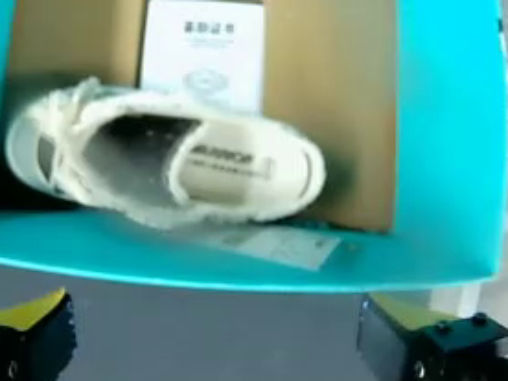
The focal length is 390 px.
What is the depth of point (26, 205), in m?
0.34
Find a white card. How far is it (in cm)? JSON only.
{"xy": [201, 45], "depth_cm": 34.5}
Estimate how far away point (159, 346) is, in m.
0.35
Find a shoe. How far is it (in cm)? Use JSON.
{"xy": [205, 155], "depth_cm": 31.2}
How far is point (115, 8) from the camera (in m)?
0.34
